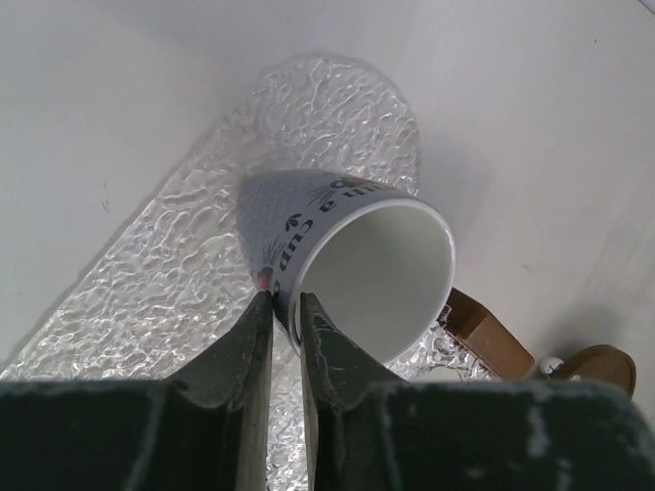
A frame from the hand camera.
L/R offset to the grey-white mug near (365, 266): right: 1.3 in
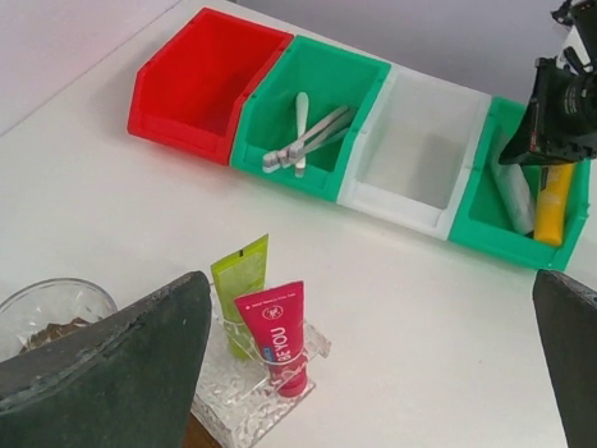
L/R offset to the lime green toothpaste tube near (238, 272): left: 3.8 in
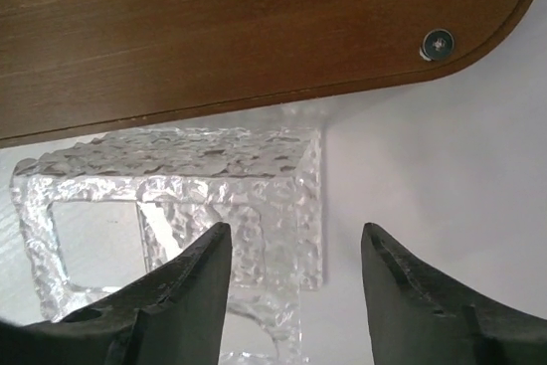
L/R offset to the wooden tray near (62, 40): left: 4.1 in
